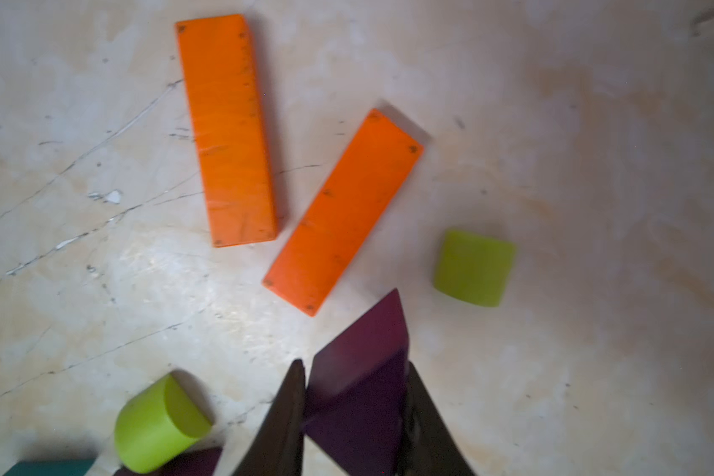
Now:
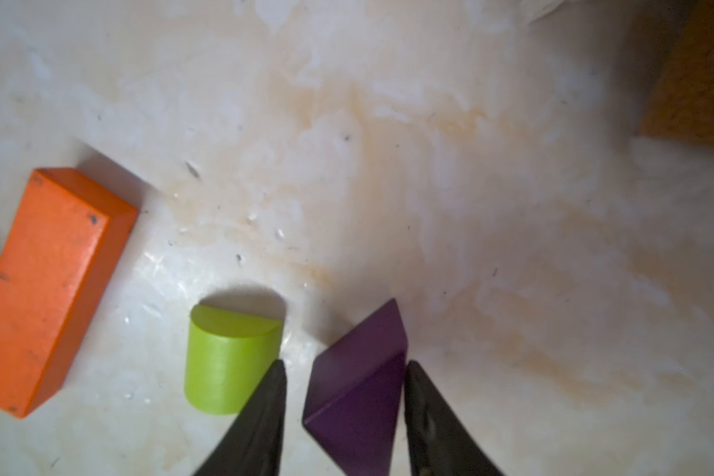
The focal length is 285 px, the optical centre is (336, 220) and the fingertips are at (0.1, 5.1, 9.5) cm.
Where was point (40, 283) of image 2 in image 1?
[358, 199]
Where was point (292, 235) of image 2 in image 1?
[526, 177]
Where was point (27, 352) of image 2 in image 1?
[334, 256]
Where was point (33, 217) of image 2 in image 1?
[364, 145]
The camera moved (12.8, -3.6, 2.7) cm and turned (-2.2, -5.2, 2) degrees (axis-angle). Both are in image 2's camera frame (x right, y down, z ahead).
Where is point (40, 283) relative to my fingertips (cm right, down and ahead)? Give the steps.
Same point in image 1: (358, 199)
Lens distortion: small
Corrected for the turn = (358, 199) rotated by (2.2, 5.2, -2) degrees = (383, 186)
Parallax in x = 383 - 40 = 343 px
Pixels from centre = 383 - 336 = 47 px
Depth = (focal length * move right - pixels from centre * move ahead) / parallax = (285 * 12.8 - 47 * 2.7) / 343 = (3648 - 126.9) / 343 = 3521.1 / 343 = 10.3 cm
Right of the camera: about -10.8 cm
Down from the camera: about 2.1 cm
From the fingertips = (right, down, depth) - fingertips = (-10.8, 2.1, 10.3) - (0.1, 5.1, 9.5) = (-10.9, -3.0, 0.8) cm
If I closed now, would that point be between the fingertips? no
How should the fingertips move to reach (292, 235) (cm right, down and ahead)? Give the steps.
Same point in image 1: (526, 177)
Lens distortion: small
Corrected for the turn = (526, 177) rotated by (2.2, 5.2, -2) degrees = (566, 155)
Parallax in x = 566 - 292 = 274 px
Pixels from centre = 566 - 336 = 230 px
Depth = (focal length * move right - pixels from centre * move ahead) / parallax = (285 * 12.8 - 230 * 2.7) / 274 = (3648 - 621) / 274 = 3027 / 274 = 11.0 cm
Right of the camera = (x - centre x) * depth / focal length = (292 - 336) * 11.0 / 285 = -1.7 cm
Down from the camera = (y - centre y) * depth / focal length = (235 - 220) * 11.0 / 285 = 0.6 cm
From the fingertips = (right, down, depth) - fingertips = (-1.7, 0.6, 11.0) - (0.1, 5.1, 9.5) = (-1.8, -4.5, 1.5) cm
If I closed now, would that point be between the fingertips? no
